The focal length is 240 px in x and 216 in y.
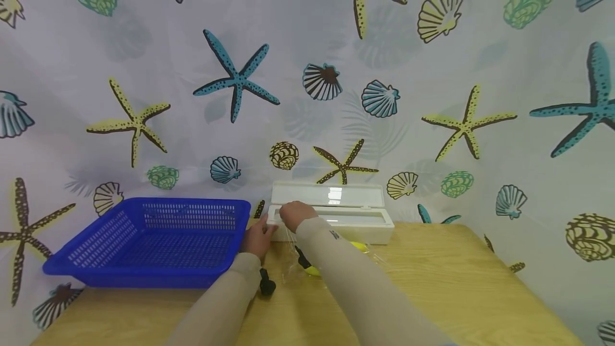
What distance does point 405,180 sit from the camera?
0.726 meters

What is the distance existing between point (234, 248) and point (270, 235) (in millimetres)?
103

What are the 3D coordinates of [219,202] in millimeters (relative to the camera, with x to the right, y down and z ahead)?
(-249, 97, 693)

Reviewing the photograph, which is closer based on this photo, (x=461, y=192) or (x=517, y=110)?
(x=517, y=110)

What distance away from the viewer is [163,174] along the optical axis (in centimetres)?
68.2

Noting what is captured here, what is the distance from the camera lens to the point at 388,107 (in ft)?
1.977

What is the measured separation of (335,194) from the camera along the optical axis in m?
2.084

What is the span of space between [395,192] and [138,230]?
74.9 centimetres

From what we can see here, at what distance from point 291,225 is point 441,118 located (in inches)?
18.74

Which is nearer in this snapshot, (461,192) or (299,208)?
(299,208)

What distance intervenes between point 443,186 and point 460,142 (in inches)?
5.98

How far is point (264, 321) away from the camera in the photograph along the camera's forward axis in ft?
1.584

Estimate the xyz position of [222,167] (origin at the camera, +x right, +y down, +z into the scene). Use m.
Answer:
(-0.231, -0.016, 0.670)

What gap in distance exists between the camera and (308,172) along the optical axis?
718 millimetres

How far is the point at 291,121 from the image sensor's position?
62.4 centimetres

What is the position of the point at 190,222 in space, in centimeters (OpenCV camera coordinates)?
(-32.8, 15.8, 68.5)

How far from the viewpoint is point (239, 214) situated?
62.4 cm

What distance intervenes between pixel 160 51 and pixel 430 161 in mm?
731

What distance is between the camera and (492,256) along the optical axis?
638 mm

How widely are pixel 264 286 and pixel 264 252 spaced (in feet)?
0.281
